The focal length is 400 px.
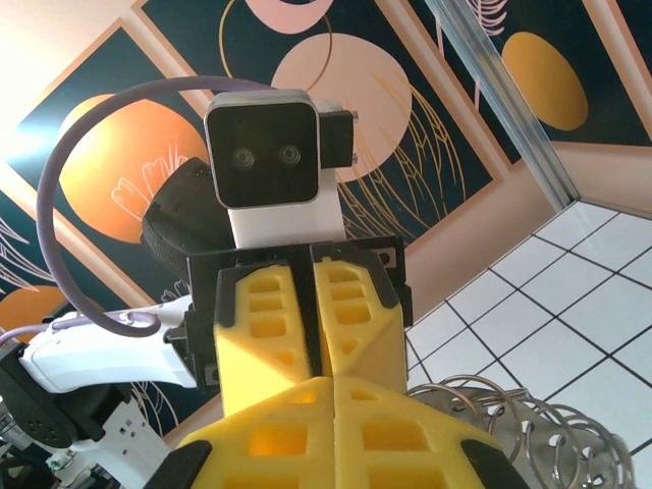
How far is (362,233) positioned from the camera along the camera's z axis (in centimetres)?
78.3

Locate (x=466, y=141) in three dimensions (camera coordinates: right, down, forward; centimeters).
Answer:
(26.1, -20.0, 74.7)

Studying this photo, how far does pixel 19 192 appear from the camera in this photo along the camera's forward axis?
69.7 cm

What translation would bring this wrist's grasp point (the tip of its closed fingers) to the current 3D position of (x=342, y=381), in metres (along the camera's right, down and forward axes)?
(0.002, -0.006, -0.008)

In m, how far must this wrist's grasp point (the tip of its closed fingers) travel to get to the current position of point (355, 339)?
0.022

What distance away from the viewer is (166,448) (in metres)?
0.498

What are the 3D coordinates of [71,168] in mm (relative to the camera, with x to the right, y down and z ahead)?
(-442, -140, 695)

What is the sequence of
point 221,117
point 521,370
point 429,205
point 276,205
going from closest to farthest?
point 221,117 < point 276,205 < point 521,370 < point 429,205

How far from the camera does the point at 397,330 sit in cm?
12.3

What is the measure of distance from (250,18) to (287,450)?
2.377 ft

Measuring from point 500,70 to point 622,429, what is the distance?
0.565m

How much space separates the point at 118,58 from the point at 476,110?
0.621 meters

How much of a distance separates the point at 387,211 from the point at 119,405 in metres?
0.540

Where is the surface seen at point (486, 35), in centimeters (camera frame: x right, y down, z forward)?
(26.7, -35.5, 66.3)

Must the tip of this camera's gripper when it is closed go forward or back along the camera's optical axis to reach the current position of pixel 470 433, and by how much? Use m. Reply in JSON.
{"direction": "back", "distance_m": 0.028}

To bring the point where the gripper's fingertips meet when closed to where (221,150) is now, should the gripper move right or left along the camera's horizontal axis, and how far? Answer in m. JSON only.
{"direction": "left", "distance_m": 0.042}

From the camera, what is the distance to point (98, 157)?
693 millimetres

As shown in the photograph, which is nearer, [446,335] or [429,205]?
[446,335]

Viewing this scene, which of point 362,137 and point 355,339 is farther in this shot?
point 362,137

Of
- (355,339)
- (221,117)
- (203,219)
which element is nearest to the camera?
(355,339)

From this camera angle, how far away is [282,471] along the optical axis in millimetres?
58

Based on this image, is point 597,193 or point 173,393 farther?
point 173,393

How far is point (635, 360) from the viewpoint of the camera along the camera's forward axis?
44.4 centimetres

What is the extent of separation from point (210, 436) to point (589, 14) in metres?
0.596

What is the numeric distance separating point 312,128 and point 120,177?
0.661 meters

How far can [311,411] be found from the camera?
0.239 ft

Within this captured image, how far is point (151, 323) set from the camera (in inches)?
12.59
